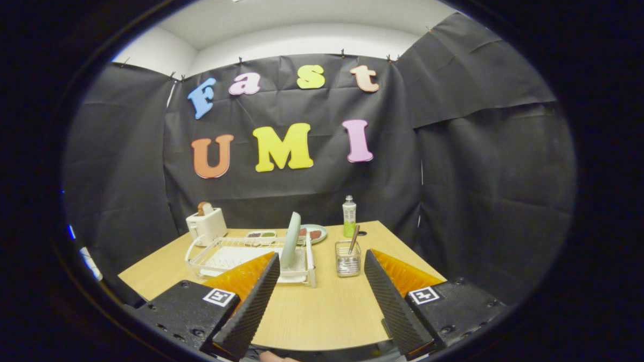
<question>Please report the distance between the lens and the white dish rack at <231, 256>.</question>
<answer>I'd estimate 54.7 cm.</answer>
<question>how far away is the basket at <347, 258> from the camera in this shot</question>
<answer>It's roughly 47.3 cm from the lens.</answer>
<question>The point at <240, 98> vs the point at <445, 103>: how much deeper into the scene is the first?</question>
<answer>Depth difference is 28.6 cm.</answer>
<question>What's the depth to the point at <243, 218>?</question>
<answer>It's about 100.0 cm away.</answer>
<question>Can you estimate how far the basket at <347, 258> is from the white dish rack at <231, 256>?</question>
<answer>Around 44.3 cm.</answer>
